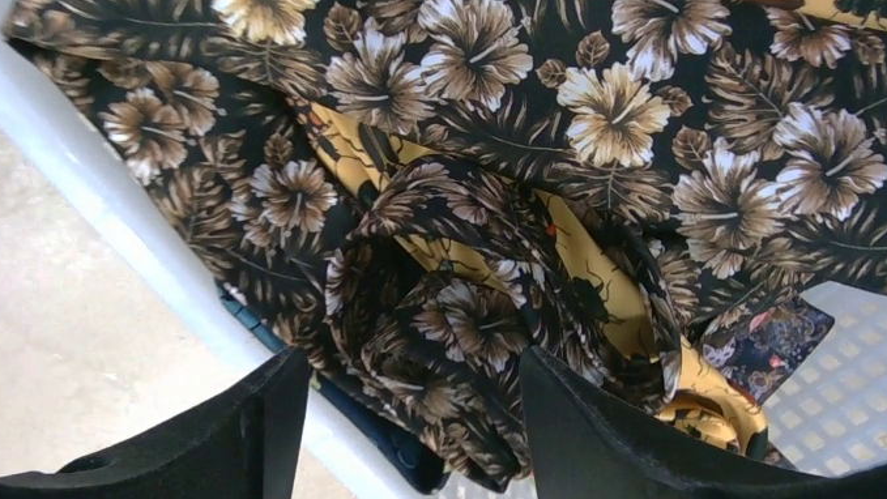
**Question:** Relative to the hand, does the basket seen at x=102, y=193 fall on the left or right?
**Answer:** Left

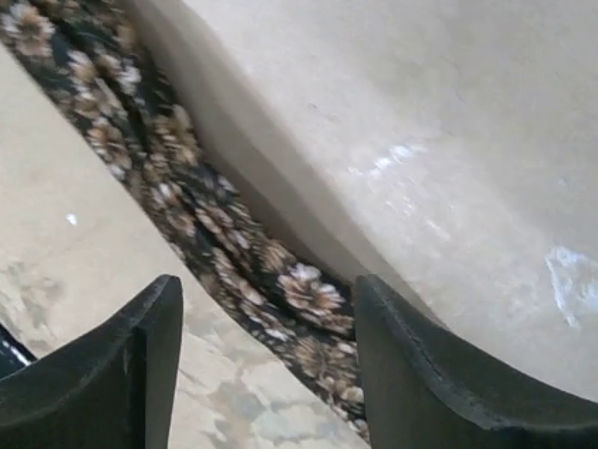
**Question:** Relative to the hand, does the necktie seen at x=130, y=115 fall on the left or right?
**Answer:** Left

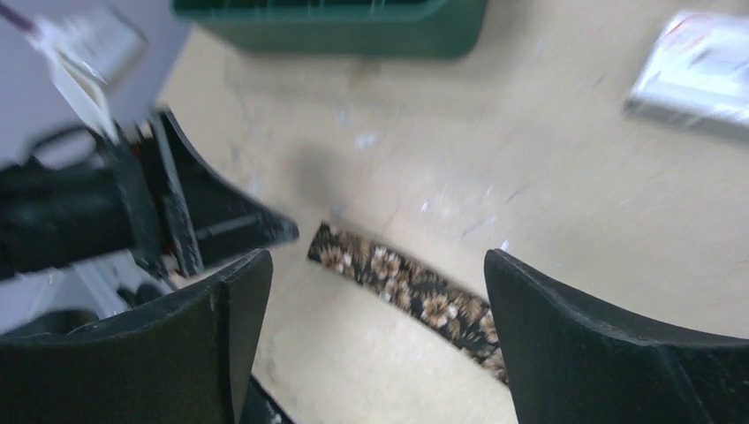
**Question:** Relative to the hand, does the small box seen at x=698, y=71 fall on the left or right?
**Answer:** Right

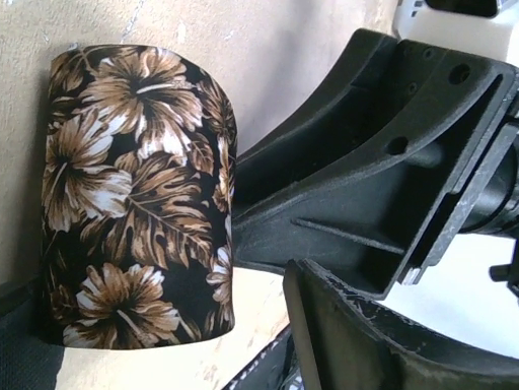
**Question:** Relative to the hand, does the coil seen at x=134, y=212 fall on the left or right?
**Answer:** Left

